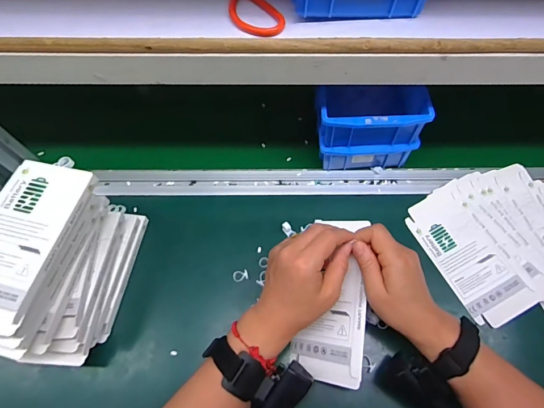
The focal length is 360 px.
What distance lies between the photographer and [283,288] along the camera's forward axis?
35.3cm

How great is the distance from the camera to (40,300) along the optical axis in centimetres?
36.8

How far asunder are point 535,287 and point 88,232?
516mm

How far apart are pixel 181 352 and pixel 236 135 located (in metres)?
0.375

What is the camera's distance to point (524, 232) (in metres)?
0.446

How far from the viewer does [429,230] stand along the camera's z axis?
0.467 m

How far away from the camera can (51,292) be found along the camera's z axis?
14.72 inches

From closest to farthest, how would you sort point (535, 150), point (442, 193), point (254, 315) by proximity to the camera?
point (254, 315) → point (442, 193) → point (535, 150)

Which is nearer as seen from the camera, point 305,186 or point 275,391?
point 275,391

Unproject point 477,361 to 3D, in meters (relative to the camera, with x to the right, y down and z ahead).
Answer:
(0.202, 0.153, 0.347)

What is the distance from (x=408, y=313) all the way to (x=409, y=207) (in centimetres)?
17.4

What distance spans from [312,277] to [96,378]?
10.67 inches

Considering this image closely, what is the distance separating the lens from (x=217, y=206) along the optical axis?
511 mm

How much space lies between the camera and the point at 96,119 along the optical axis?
582 mm

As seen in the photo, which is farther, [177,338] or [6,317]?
[177,338]

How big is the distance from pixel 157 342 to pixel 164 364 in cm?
2.6

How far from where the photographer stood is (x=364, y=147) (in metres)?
0.461

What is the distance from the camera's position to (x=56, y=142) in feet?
1.824

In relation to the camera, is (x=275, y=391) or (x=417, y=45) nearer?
(x=417, y=45)

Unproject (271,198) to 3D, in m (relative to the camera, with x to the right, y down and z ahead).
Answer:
(0.000, -0.008, 0.503)

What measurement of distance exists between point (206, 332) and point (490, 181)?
1.387ft

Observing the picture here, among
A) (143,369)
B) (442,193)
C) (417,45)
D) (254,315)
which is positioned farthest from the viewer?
(442,193)

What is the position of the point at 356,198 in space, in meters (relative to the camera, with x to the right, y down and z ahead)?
(0.118, -0.009, 0.493)
